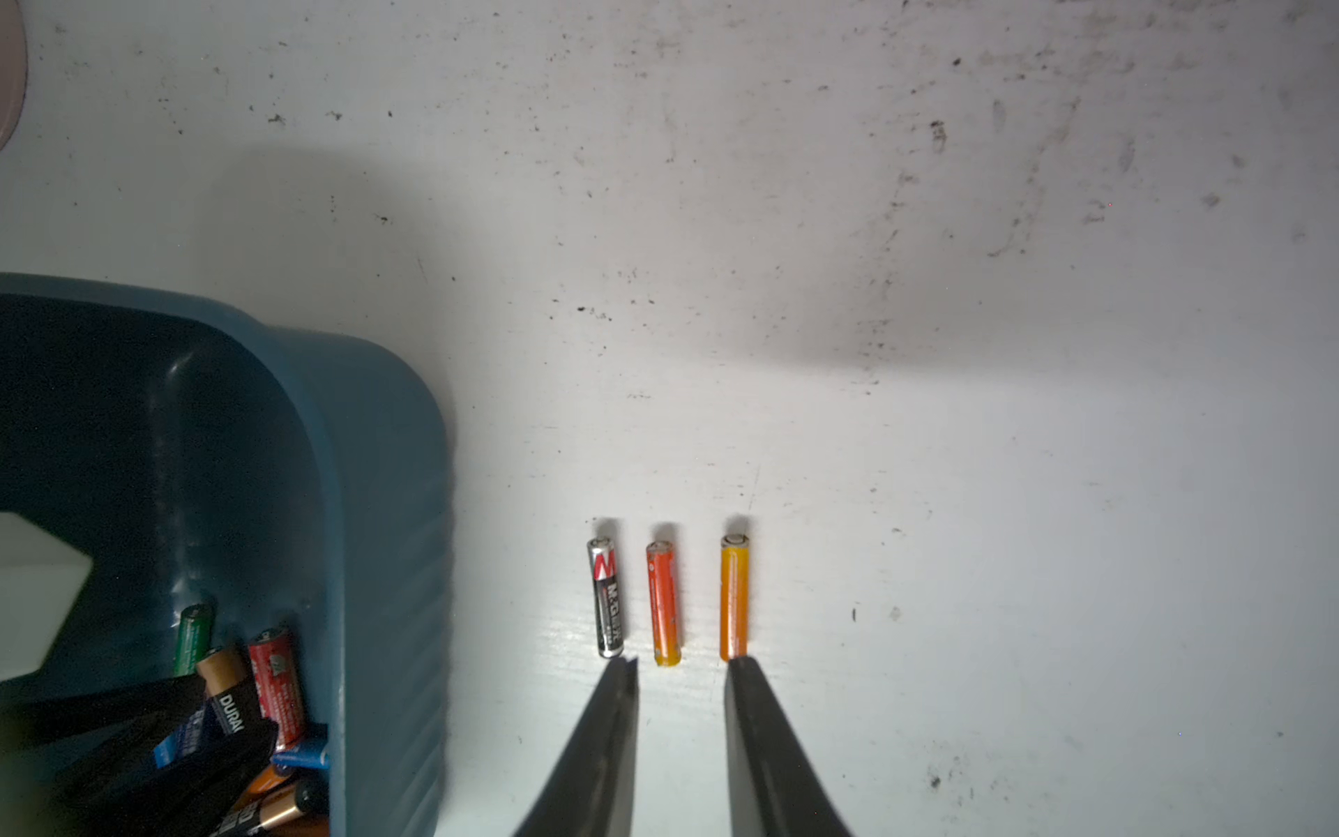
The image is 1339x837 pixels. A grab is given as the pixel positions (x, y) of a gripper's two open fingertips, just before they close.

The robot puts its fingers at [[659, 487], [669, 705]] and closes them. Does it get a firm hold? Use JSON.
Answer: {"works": true}

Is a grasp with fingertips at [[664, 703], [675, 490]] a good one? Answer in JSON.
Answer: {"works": true}

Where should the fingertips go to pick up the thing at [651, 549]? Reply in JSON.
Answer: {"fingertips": [[645, 492], [683, 702]]}

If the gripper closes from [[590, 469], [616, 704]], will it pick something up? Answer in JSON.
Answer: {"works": true}

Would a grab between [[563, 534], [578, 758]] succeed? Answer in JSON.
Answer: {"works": false, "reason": "misses"}

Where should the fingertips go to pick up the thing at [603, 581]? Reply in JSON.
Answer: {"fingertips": [[591, 516], [622, 662]]}

